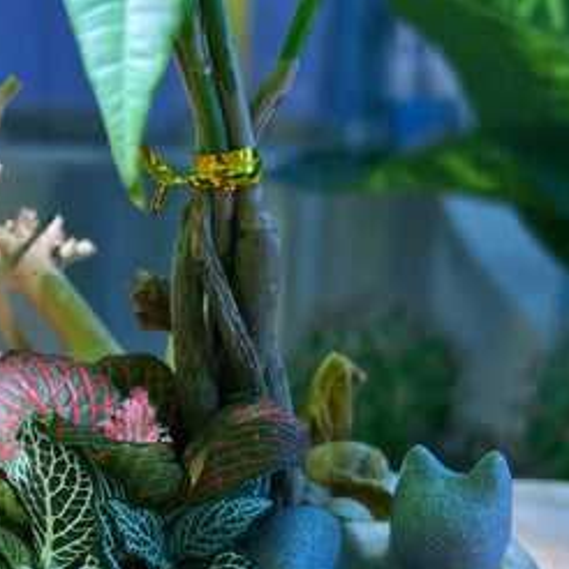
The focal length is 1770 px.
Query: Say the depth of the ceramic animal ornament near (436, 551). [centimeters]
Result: 46.4 centimeters
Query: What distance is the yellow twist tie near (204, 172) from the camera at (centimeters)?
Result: 46.0 centimeters
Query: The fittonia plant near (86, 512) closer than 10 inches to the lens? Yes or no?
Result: No
